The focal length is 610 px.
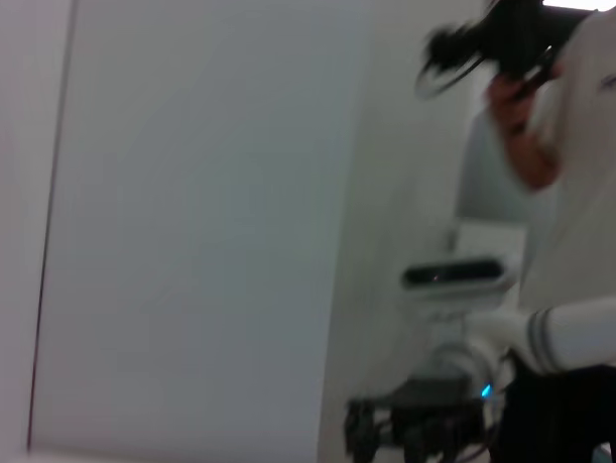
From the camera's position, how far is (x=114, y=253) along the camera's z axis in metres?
0.807

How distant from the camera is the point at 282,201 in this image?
2.720 feet

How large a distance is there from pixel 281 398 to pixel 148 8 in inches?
21.54

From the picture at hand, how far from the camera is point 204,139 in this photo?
824 mm

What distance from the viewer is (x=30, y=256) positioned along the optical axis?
0.764m

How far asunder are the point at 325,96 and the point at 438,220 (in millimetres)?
1041

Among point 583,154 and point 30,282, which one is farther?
point 583,154

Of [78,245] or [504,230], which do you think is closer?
[78,245]

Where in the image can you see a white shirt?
(582, 142)

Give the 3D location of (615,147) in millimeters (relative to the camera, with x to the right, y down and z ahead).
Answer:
(478, -130, 970)

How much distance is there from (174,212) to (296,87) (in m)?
0.236

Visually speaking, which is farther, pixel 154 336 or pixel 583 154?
pixel 583 154

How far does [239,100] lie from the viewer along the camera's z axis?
0.830 meters

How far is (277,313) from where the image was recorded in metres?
0.823

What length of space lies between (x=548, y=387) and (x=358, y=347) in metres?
0.677

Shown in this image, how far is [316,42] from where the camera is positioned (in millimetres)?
843

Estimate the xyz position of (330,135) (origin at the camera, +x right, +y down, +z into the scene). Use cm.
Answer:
(3.0, -13.1, 84.1)

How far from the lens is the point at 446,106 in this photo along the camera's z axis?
1.831 meters
